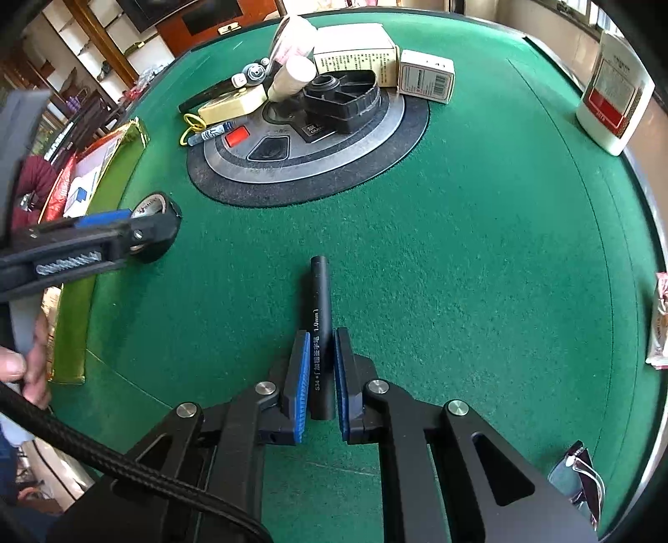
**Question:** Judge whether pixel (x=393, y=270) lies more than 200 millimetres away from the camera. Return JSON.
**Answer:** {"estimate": false}

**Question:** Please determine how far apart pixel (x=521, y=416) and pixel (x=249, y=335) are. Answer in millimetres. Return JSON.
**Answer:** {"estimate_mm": 163}

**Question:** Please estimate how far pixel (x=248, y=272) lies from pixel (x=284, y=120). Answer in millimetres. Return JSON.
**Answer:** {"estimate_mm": 139}

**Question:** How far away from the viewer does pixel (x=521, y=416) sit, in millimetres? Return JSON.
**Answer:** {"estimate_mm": 92}

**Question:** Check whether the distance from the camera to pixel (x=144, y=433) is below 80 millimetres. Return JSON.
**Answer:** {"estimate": false}

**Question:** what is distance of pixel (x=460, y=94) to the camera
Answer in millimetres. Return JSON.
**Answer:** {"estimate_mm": 171}

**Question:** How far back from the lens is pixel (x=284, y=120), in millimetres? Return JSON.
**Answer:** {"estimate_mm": 193}

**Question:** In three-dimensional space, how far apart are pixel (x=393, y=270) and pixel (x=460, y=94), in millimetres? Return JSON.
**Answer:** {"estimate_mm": 193}

